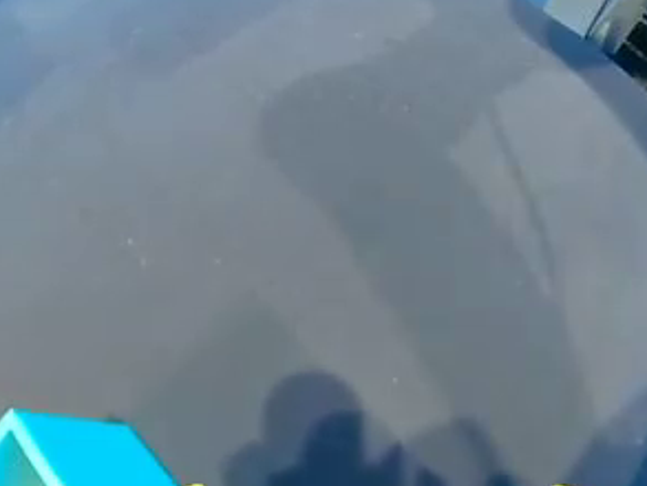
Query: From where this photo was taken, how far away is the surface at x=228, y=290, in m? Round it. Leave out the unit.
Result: 0.36
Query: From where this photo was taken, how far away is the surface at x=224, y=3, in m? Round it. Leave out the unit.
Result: 0.51
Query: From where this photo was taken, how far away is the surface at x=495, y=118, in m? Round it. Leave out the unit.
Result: 0.43
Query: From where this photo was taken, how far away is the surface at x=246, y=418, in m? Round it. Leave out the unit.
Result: 0.32
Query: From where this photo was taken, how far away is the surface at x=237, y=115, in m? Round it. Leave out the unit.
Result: 0.43
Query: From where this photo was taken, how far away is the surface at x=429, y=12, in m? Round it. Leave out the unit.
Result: 0.49
